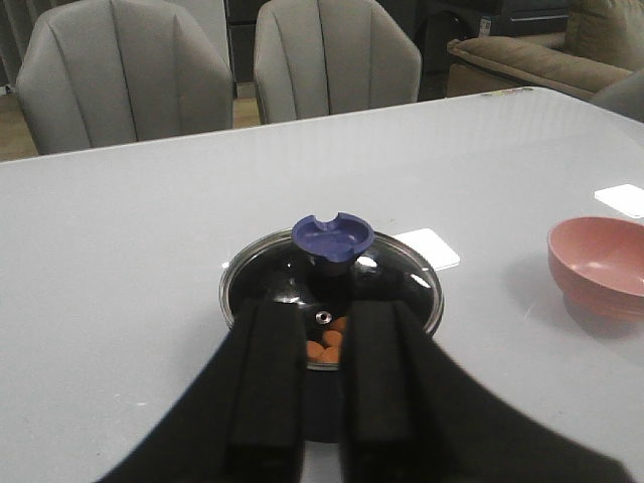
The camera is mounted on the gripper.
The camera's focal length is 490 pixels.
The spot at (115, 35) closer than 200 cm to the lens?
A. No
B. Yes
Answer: B
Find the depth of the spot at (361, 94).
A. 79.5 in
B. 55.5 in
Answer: B
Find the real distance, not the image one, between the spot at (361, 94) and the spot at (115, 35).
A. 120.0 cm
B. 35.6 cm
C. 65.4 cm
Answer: C
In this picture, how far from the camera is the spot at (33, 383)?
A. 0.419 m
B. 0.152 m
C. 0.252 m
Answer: A
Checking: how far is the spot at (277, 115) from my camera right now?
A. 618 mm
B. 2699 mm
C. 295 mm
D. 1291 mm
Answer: D
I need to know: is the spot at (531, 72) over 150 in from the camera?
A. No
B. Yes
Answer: A
